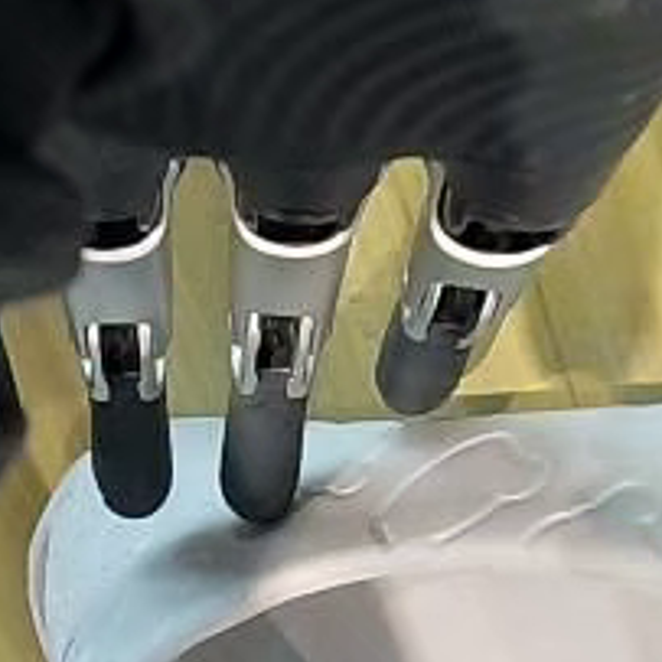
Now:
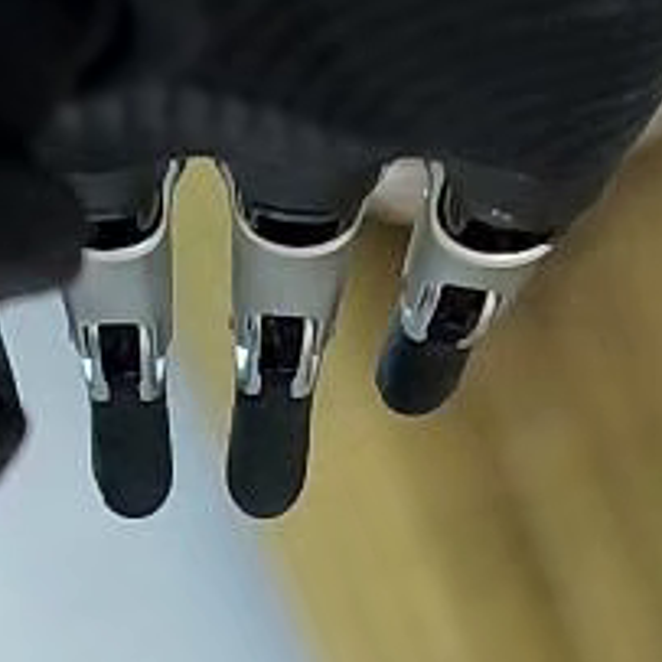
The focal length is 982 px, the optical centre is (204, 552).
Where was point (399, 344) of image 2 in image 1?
on the gripper
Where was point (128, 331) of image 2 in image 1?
on the gripper
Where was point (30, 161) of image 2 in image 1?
on the gripper
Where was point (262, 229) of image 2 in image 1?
on the gripper
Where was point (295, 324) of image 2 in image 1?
on the gripper
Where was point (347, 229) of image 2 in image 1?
on the gripper
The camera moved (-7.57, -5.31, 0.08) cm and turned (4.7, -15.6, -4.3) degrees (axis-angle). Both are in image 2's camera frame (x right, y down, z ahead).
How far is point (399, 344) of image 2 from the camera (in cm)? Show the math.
Match in image 1: it moves with the camera, so can't triangulate
Depth ≈ 15.6 cm
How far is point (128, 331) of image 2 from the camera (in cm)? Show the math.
Match in image 1: it moves with the camera, so can't triangulate
Depth ≈ 14.8 cm
